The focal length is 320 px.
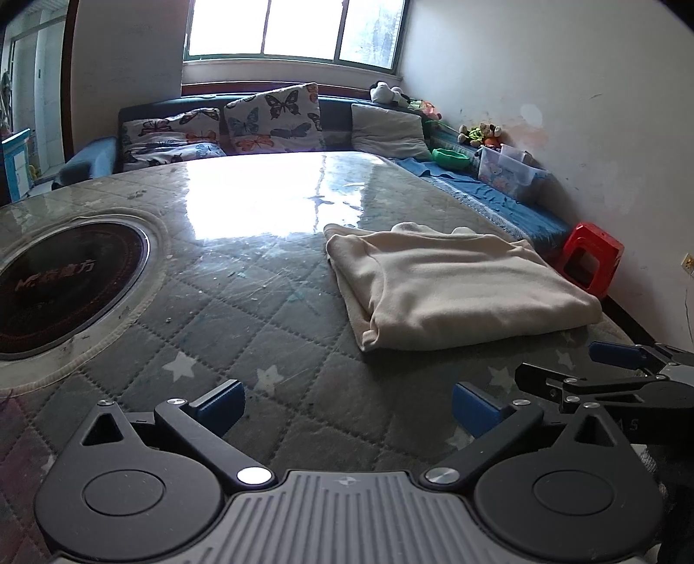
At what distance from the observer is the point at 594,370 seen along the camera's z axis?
0.246 meters

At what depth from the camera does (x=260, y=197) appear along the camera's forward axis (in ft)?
1.358

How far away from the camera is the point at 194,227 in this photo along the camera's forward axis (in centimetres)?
32.8

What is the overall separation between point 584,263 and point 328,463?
5.996 ft

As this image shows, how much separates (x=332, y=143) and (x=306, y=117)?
0.306 meters

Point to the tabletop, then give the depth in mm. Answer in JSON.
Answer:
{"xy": [243, 304], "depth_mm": 241}

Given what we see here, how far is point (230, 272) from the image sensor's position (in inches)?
10.60

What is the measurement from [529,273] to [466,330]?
0.146 metres

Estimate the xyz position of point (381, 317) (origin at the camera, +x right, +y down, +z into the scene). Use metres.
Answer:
(0.021, 0.008, 0.207)

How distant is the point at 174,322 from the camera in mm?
215

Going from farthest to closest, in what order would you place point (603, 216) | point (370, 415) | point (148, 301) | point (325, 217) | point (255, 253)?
point (603, 216)
point (325, 217)
point (255, 253)
point (148, 301)
point (370, 415)

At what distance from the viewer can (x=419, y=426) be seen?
184 mm

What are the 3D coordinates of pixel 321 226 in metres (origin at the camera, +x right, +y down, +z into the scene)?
(-0.033, -0.090, 0.363)

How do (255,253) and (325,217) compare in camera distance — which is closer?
(255,253)

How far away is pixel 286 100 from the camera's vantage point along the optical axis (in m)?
1.681

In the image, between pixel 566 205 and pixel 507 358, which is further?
pixel 566 205

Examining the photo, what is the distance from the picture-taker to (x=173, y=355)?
19.3 cm

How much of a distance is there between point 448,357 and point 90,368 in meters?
0.261
